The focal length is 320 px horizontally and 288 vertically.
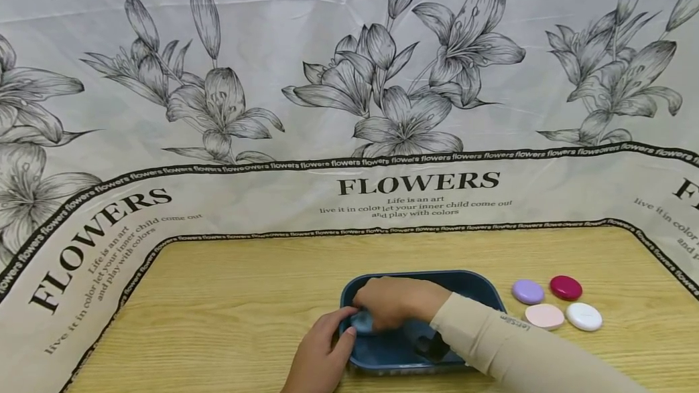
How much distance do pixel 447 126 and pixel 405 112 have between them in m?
0.076

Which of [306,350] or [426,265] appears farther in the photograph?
[426,265]

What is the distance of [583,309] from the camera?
0.504m

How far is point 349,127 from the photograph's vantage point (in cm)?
52.0

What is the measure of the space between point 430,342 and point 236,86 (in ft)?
1.556

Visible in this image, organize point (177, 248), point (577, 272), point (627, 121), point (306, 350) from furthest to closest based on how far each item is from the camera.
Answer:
point (177, 248) > point (577, 272) > point (627, 121) > point (306, 350)

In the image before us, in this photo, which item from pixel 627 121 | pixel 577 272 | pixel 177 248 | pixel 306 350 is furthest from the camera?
pixel 177 248

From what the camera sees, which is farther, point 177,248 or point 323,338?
point 177,248

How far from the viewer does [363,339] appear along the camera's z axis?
48.6 centimetres

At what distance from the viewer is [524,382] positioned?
0.305 metres

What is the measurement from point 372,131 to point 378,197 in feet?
0.510

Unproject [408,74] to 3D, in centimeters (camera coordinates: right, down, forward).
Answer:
(8.5, -19.5, 46.1)

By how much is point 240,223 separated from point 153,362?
293mm

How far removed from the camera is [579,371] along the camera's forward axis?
0.293 meters

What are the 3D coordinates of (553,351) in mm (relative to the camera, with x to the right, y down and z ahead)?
(202, 170, 310)

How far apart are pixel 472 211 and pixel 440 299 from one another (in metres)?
0.311

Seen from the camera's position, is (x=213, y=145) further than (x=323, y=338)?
Yes

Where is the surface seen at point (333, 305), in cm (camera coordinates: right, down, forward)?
(-2.7, 21.2, 56.7)

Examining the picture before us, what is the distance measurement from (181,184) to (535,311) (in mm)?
663

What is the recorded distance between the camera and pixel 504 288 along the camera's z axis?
56.9cm

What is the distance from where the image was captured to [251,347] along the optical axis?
0.522 meters

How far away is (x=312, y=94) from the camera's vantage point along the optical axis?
48.1 cm

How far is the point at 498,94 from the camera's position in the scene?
480 millimetres
